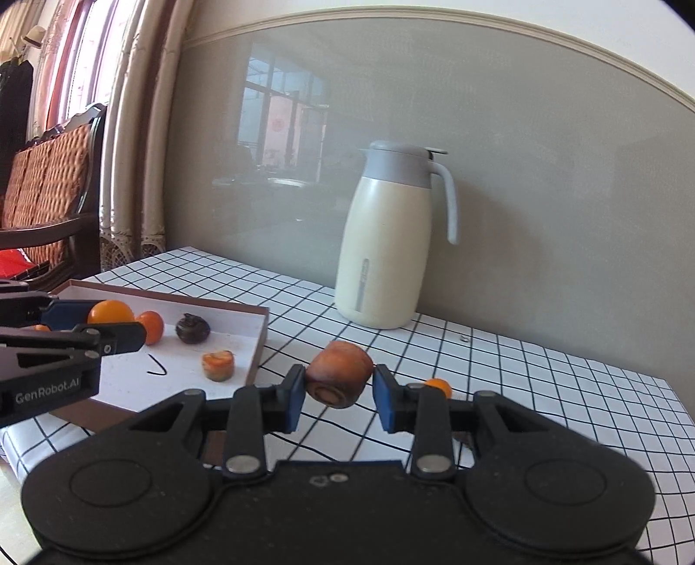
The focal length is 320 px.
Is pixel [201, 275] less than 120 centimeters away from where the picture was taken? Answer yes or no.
yes

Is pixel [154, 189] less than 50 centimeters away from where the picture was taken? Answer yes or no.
no

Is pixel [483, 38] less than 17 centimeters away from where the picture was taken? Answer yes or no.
no

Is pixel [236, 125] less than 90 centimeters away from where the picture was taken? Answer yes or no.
yes

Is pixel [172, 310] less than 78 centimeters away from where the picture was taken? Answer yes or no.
yes

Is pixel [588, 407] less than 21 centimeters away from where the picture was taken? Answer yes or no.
no

